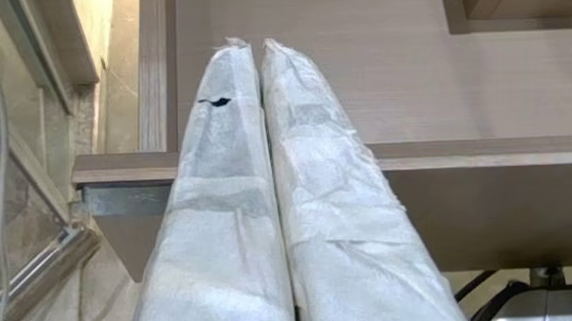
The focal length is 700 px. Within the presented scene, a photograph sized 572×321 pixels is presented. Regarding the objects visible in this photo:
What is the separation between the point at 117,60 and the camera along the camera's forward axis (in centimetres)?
78.0

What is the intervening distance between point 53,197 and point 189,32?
8.07 inches

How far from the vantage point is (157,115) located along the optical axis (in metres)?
0.375

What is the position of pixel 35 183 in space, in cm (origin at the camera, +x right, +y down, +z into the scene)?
(-21.0, 2.0, 55.9)

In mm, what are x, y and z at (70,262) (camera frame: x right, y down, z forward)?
(-215, 101, 674)

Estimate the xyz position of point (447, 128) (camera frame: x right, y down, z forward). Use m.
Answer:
(0.115, -0.024, 0.530)

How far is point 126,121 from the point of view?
760mm

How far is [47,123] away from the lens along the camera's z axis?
63.3 cm

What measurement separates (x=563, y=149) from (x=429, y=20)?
0.818ft

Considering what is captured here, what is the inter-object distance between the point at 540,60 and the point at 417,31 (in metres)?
0.096

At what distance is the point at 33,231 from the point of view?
0.660 meters

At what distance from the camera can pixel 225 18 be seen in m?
0.544

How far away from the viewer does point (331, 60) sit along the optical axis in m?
0.539

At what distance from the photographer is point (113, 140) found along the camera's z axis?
75.4 cm

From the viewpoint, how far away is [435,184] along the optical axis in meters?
0.350
